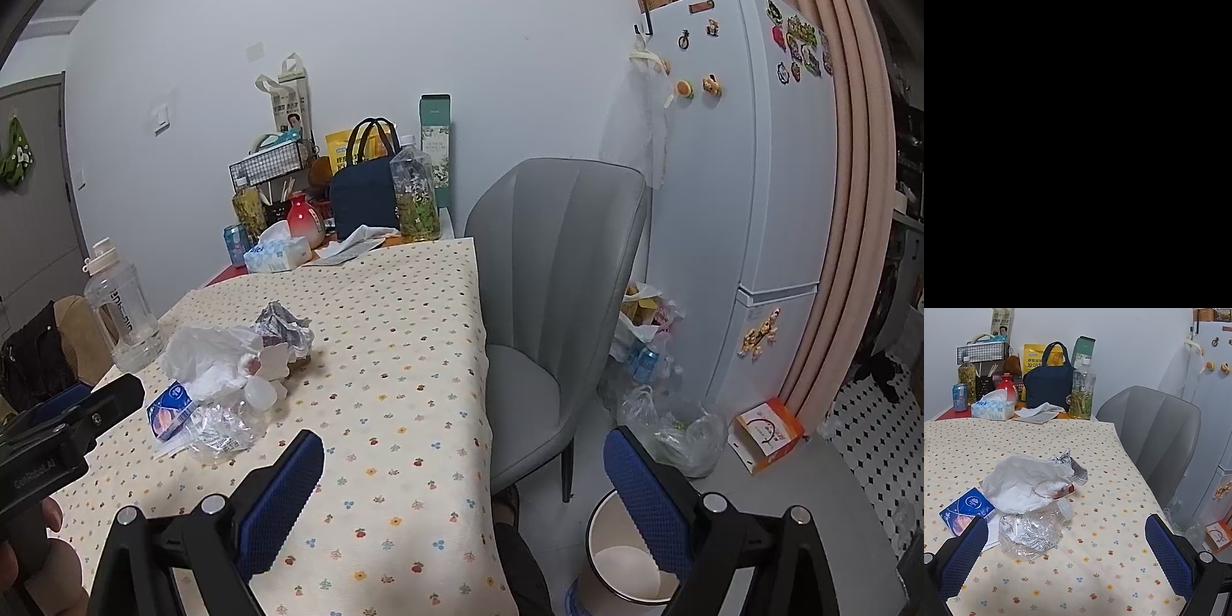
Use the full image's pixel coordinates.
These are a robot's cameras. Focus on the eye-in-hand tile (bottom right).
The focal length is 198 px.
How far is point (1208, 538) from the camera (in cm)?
102.4
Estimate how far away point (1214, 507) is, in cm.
99.3
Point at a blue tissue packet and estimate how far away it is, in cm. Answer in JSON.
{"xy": [969, 511], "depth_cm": 24.6}
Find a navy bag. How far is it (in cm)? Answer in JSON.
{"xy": [1049, 385], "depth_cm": 73.2}
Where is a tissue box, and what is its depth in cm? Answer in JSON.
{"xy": [992, 409], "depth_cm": 61.1}
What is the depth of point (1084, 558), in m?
0.239
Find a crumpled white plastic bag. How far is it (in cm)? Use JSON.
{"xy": [1025, 485], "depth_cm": 26.1}
